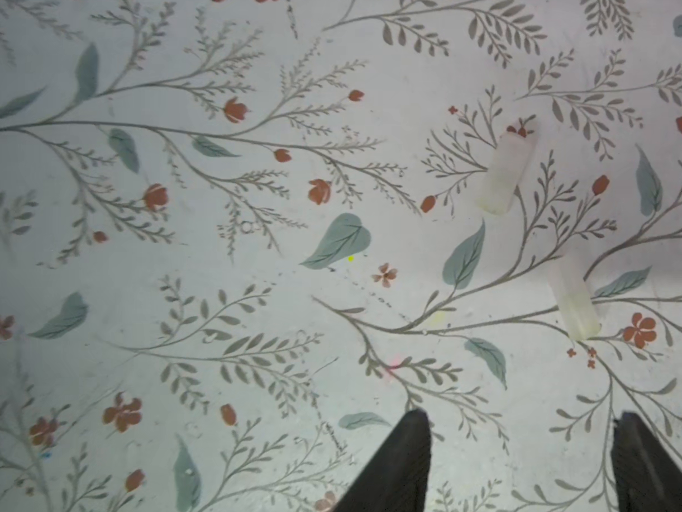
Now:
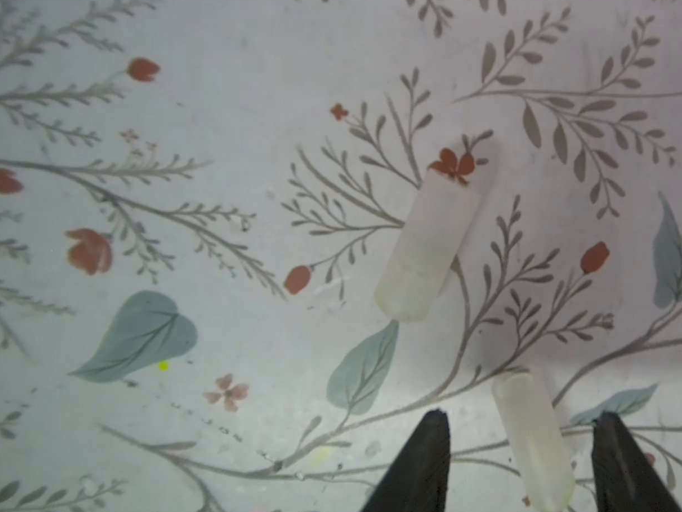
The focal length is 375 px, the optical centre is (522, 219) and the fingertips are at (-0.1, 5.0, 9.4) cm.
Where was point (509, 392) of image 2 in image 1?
[555, 269]
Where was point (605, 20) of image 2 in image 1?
[594, 53]
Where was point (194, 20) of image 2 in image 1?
[382, 70]
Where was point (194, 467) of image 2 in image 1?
[362, 325]
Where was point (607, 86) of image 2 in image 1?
[598, 86]
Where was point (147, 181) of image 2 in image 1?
[352, 152]
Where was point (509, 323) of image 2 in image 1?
[551, 228]
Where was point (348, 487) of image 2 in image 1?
[454, 340]
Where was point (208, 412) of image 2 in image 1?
[373, 288]
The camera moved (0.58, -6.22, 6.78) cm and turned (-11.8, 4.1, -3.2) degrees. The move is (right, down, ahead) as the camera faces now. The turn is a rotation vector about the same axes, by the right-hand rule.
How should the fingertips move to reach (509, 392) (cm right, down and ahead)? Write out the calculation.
Same point in image 1: (555, 269)
Lens distortion: small
With the camera's turn undone = (555, 269) rotated by (11.8, -4.1, 3.2) degrees = (527, 192)
Parallax in y = 192 - 392 = -200 px
Pixels from centre = 192 - 219 = -27 px
Depth = (focal length × move down - pixels from centre × move ahead) / parallax = (375 × (-6.22) - (-27) × 6.78) / (-200) = (-2332.5 - (-183.06)) / (-200) = -2149.44 / (-200) = 10.7 cm
Right of the camera ≈ -0.4 cm
Down from the camera ≈ 4.7 cm
From the fingertips = (right, down, depth) - fingertips = (-0.4, 4.7, 10.7) - (-0.1, 5.0, 9.4) = (-0.3, -0.3, 1.3) cm
Would closing now pinch that exact spot? maybe
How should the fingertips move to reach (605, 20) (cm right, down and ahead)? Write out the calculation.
Same point in image 1: (594, 53)
Lens distortion: small, but non-square pixels can throw off triangulation
Depth by eye ≈ 10.3 cm
Right of the camera ≈ 2.3 cm
Down from the camera ≈ -5.1 cm
From the fingertips = (right, down, depth) - fingertips = (2.3, -5.1, 10.3) - (-0.1, 5.0, 9.4) = (2.4, -10.1, 0.9) cm
Would closing now pinch that exact spot? no
